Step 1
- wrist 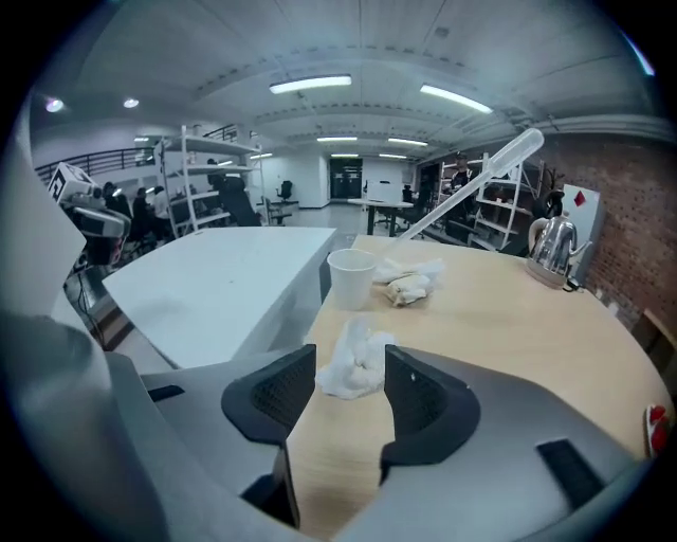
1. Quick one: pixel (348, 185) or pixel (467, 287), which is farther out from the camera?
pixel (348, 185)
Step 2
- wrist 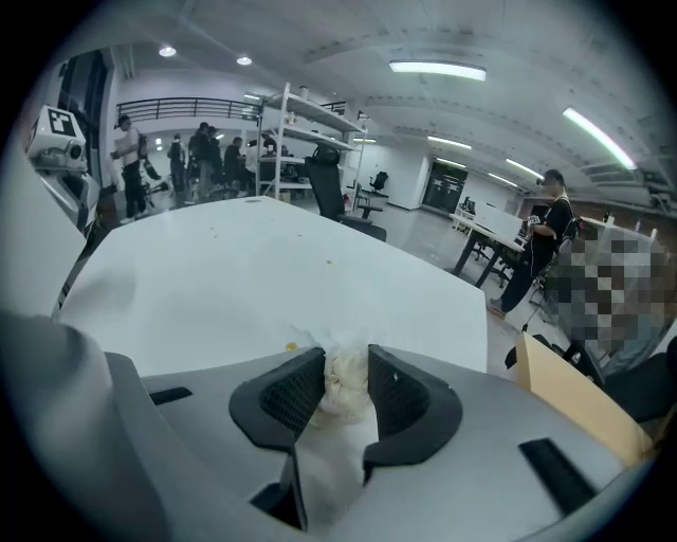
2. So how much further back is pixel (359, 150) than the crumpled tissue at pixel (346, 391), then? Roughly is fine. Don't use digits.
two hundred seventy-three centimetres
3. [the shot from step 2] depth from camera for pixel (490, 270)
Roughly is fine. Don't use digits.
one hundred fifty-seven centimetres
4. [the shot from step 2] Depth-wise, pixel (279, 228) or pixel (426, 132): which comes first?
pixel (279, 228)
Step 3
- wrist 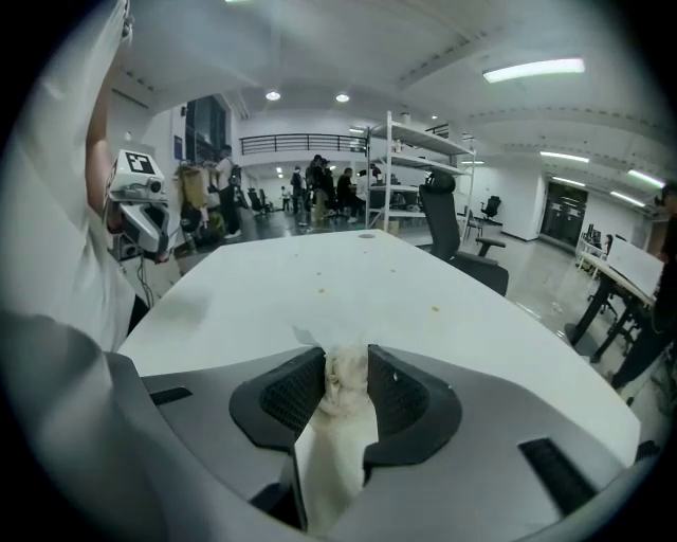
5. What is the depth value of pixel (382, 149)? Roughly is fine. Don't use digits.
one hundred ninety-two centimetres
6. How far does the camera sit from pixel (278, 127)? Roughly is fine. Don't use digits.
four hundred ninety centimetres
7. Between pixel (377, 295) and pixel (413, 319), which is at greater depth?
pixel (377, 295)
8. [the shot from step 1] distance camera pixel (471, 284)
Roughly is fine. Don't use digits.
twenty-nine centimetres
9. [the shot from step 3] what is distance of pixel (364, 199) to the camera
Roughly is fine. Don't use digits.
two hundred ninety-eight centimetres
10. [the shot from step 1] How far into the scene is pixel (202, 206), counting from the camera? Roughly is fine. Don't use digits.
two hundred forty-one centimetres
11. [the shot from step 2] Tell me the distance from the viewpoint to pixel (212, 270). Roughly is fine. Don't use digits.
seventeen centimetres
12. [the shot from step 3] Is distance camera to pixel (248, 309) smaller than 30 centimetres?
yes
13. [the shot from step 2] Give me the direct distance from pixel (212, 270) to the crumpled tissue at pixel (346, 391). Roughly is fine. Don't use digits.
twenty-one centimetres
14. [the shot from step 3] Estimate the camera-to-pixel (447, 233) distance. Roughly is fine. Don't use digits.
one hundred three centimetres
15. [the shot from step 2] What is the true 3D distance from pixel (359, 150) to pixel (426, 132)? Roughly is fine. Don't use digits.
two hundred ninety-nine centimetres
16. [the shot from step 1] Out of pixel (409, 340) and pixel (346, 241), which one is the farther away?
pixel (346, 241)
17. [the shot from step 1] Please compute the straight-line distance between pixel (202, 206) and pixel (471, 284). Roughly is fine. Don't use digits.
three hundred ninety-eight centimetres
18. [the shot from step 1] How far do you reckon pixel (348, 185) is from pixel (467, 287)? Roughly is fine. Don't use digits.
six hundred thirty-seven centimetres
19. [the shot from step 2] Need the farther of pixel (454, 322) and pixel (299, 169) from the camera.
pixel (299, 169)
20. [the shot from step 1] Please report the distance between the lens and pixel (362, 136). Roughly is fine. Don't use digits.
four hundred thirty-eight centimetres
